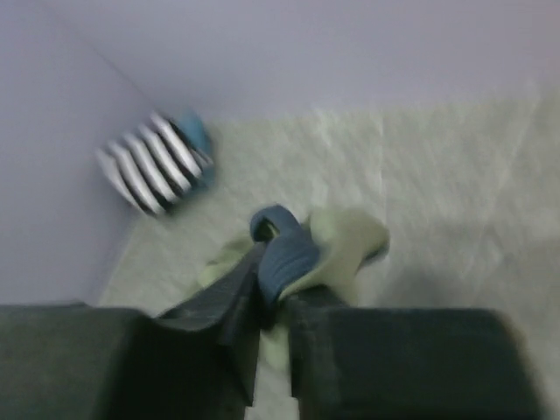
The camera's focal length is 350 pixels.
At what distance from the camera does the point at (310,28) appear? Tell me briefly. The point at (310,28) lies at roughly 54.9cm from the camera.
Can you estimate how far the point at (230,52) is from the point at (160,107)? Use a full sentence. A string stretched from the point at (160,107) to the point at (230,52) would measure 34.2cm.
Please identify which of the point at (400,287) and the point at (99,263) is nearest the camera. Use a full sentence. Depth-wise, of the point at (400,287) and the point at (99,263), the nearer is the point at (400,287).
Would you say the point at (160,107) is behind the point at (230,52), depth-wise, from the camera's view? Yes.
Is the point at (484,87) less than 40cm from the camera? No.
